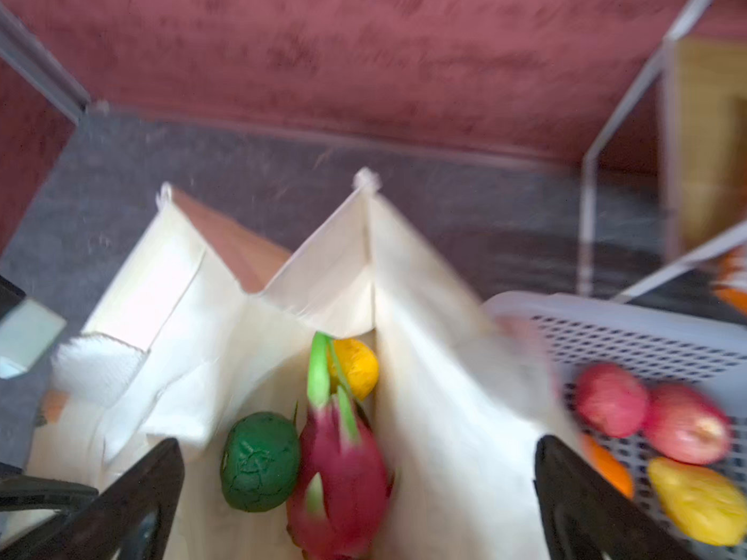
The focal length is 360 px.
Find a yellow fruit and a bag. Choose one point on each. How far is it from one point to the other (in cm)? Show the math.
Yellow fruit: pixel (705, 504), depth ≈ 28.0 cm
Bag: pixel (190, 351), depth ≈ 21.2 cm
Difference across the image ≈ 39.4 cm
Depth difference = 28.0 − 21.2 = 6.8 cm
Total distance = √(difference across the image² + depth difference²) = √(39.4² + 6.8²) = 40.0 cm
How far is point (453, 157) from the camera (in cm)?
48.3
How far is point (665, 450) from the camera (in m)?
0.307
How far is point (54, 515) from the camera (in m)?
0.189
